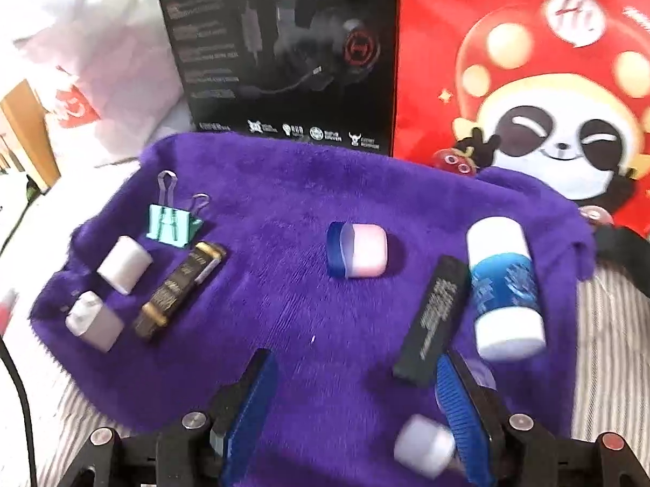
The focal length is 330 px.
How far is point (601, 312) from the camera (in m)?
0.183
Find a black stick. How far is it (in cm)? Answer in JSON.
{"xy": [431, 320], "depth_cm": 16.8}
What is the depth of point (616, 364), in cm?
16.1
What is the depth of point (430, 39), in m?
0.158
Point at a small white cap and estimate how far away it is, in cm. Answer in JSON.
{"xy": [424, 444], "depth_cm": 12.5}
